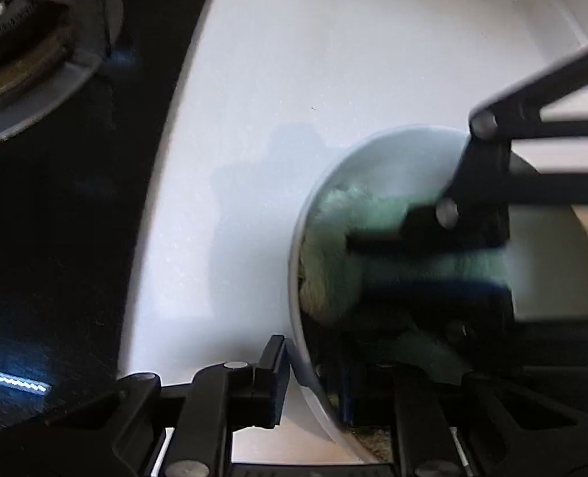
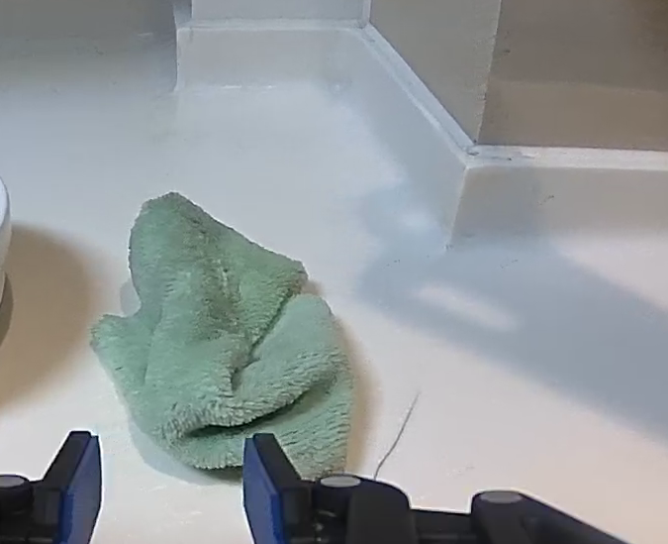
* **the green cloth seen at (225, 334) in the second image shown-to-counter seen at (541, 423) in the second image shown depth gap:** 4.2 centimetres
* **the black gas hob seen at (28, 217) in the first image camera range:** 18.0 centimetres
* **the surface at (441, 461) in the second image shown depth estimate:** 29.6 centimetres
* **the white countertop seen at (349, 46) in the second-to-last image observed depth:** 29.3 centimetres
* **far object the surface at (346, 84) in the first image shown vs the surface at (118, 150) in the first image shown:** The surface at (346, 84) in the first image shown
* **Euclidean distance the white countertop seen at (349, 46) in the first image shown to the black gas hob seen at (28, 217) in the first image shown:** 24.3 centimetres
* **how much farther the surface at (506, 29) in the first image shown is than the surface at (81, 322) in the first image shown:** 21.0 centimetres
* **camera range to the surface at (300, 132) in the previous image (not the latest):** 24.7 centimetres
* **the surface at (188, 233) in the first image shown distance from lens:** 20.5 centimetres
